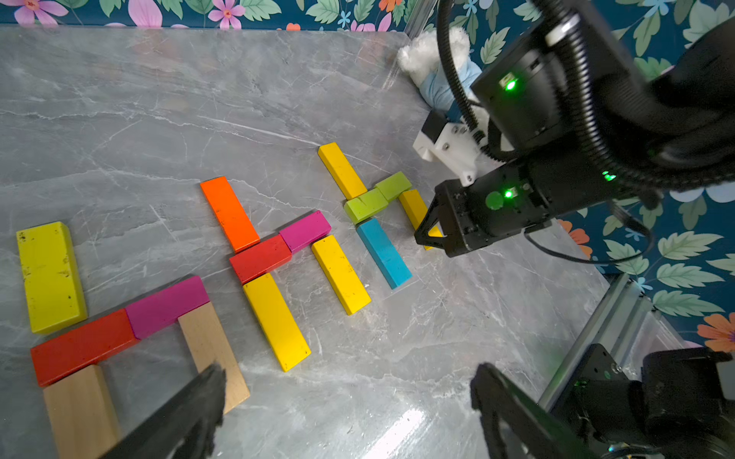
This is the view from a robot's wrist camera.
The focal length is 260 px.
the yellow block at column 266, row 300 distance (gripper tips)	19.4 cm.
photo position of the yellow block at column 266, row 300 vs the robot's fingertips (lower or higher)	Higher.
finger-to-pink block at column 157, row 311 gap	22.5 cm.
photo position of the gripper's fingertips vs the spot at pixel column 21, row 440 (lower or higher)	Higher.
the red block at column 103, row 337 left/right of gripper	Left.
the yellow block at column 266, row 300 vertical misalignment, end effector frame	Down by 9.1 cm.
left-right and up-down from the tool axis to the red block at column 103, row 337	Left by 20.7 cm; down by 8.0 cm.
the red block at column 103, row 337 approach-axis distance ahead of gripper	8.9 cm.
